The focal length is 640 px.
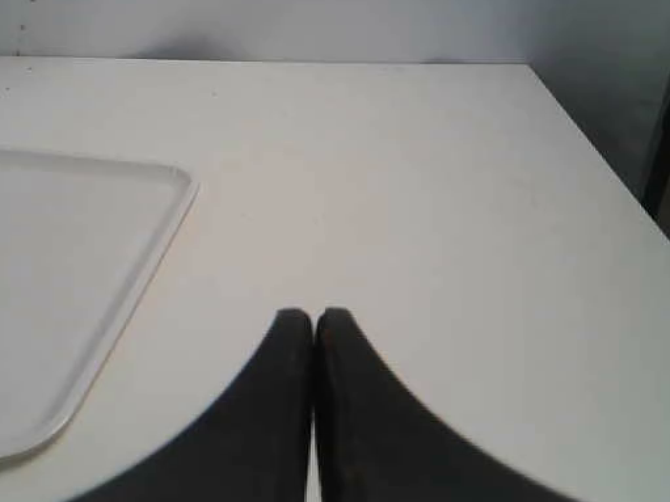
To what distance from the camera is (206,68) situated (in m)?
0.702

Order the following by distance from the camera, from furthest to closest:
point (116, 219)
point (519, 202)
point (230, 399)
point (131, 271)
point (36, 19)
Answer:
point (36, 19) > point (519, 202) > point (116, 219) > point (131, 271) > point (230, 399)

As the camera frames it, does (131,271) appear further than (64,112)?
No

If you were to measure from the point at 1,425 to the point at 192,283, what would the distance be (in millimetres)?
133

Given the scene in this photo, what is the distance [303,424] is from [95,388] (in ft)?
0.925

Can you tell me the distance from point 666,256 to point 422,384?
0.220 m

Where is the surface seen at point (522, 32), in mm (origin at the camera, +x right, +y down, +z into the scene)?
(206, -241, 712)

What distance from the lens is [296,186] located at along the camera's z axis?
51.0 centimetres

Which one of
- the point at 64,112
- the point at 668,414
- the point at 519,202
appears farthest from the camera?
the point at 64,112

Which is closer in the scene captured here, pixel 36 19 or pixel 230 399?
pixel 230 399

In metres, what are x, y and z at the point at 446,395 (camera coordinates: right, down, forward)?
(0.058, 0.075, 0.350)

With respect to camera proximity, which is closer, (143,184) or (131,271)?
(131,271)

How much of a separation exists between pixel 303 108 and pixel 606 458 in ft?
1.374

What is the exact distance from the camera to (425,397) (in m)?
0.348

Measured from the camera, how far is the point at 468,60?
73.5cm

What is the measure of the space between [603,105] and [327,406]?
75.9cm

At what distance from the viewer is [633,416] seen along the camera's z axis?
0.347 m

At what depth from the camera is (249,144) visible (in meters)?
0.562

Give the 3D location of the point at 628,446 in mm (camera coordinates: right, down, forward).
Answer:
(142, 94, 331)

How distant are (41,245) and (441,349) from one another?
0.886 feet

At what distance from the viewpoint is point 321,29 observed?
71.1 centimetres

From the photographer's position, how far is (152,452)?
30.6 cm

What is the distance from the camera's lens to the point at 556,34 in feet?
2.337
